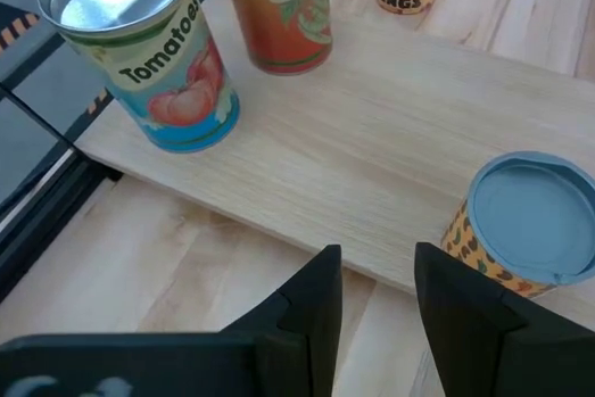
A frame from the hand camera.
(1) move needed by the fingertips to reach the tomato can located at <283, 14>, gripper frame
In mm, please. Roughly is fine. Reply in plain English.
Solution: Should be 50 millimeters to the left, 86 millimeters up and 173 millimeters forward.
(2) Do you know how far the fingertips are from the patterned can located at <530, 232>? In mm, please. Roughly is fine. Tell me briefly.
Solution: About 94 millimeters from the patterned can located at <530, 232>.
